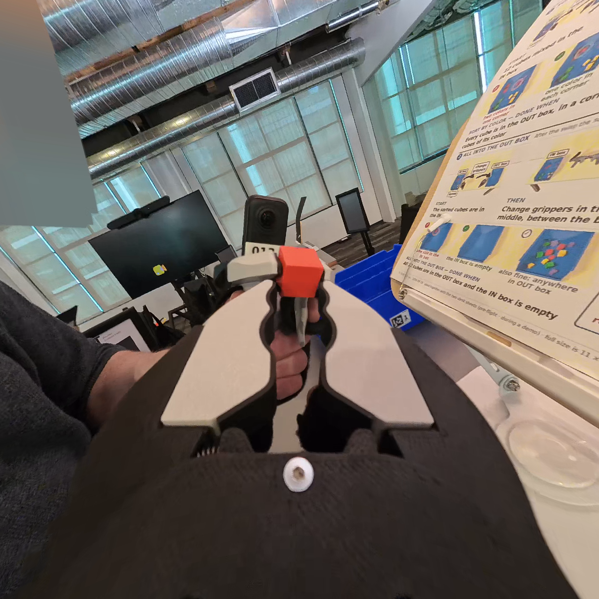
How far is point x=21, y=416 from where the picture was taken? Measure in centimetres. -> approx. 20.9 cm
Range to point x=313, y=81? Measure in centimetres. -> approx. 399.8 cm
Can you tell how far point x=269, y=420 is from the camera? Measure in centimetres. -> approx. 7.7 cm
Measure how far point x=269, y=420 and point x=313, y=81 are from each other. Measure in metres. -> approx. 5.260 m
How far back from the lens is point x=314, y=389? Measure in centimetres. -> approx. 44.4 cm
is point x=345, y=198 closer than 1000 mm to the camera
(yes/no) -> no
